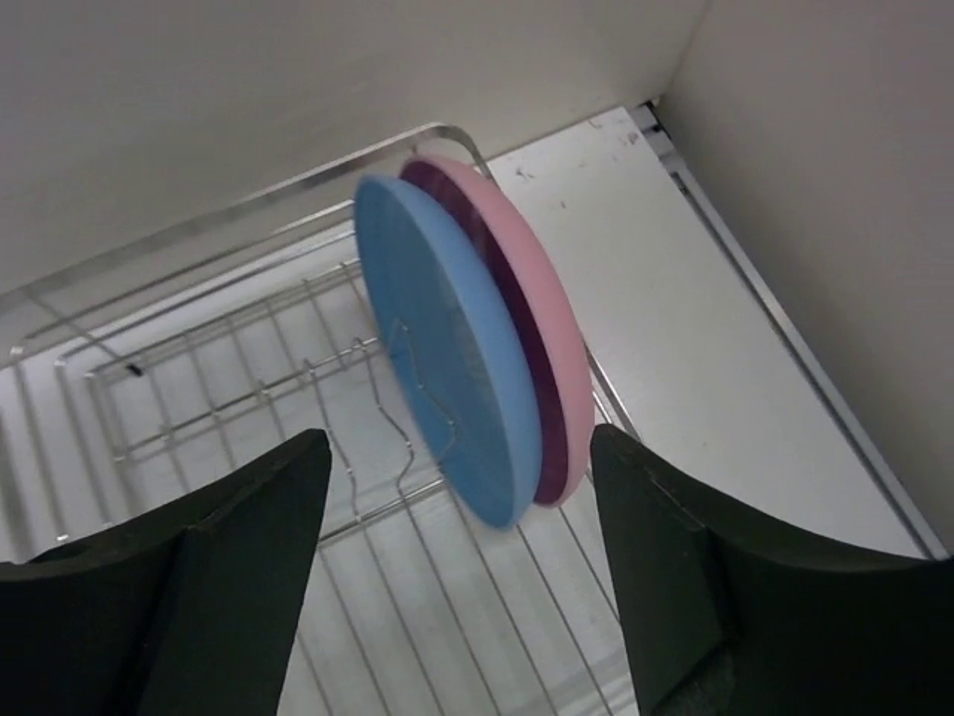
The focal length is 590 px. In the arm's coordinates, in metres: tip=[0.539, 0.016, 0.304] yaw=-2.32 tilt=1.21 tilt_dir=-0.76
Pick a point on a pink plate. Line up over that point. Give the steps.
Pink plate: at (537, 321)
Where the gripper would land: (468, 521)
Offset right in the image ≈ 0.027 m
Offset up in the image ≈ 0.056 m
Image right, in the arm's axes = (cos(yaw), sin(yaw)) = (cos(-2.32), sin(-2.32)) = (-0.681, -0.732)
Image up, in the arm's axes = (-sin(yaw), cos(yaw)) = (0.732, -0.681)
Move = offset right × image right + offset up × image up = 0.027 × (-0.681, -0.732) + 0.056 × (0.732, -0.681) = (0.023, -0.058) m
Goal = tip + move = (0.539, 0.016) + (0.023, -0.058) = (0.562, -0.042) m
Distance to move = √(0.023² + (-0.058)²) = 0.062 m
Lined up before moving (within 0.02 m)? 0.062 ≥ 0.02, so no
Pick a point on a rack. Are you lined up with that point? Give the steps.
Rack: at (224, 390)
Where the gripper would land: (468, 521)
Offset right in the image ≈ -0.168 m
Offset up in the image ≈ 0.088 m
Image right, in the arm's axes = (cos(yaw), sin(yaw)) = (cos(-2.32), sin(-2.32)) = (-0.681, -0.732)
Image up, in the arm's axes = (-sin(yaw), cos(yaw)) = (0.732, -0.681)
Move = offset right × image right + offset up × image up = -0.168 × (-0.681, -0.732) + 0.088 × (0.732, -0.681) = (0.179, 0.063) m
Goal = tip + move = (0.539, 0.016) + (0.179, 0.063) = (0.718, 0.079) m
Distance to move = √(0.179² + 0.063²) = 0.190 m
Lined up (within 0.02 m)? 0.190 ≥ 0.02, so no
